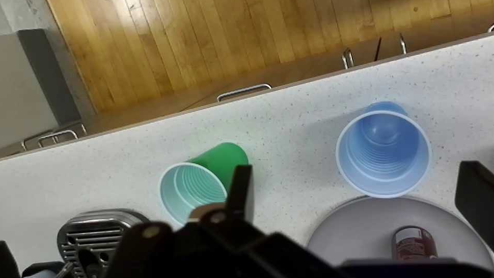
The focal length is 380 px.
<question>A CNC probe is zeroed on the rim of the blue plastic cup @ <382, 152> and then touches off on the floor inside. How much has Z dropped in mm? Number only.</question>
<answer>118</answer>
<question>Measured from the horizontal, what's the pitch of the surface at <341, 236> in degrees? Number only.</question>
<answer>4</answer>
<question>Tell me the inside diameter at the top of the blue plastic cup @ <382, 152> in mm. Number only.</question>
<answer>83</answer>
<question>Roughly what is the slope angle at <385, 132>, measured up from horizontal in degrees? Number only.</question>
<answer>5</answer>
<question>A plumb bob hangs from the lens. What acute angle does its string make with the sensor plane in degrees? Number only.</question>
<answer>61</answer>
